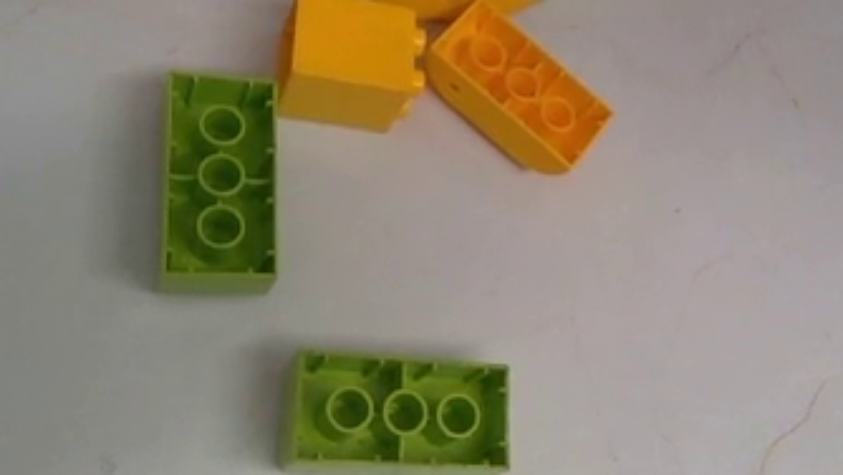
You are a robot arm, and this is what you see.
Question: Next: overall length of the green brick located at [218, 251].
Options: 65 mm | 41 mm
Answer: 65 mm

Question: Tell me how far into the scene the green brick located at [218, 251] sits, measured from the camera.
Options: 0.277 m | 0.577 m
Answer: 0.277 m

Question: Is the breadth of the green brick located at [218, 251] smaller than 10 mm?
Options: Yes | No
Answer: No

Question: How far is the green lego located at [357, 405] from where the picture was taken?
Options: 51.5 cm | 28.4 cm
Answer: 28.4 cm

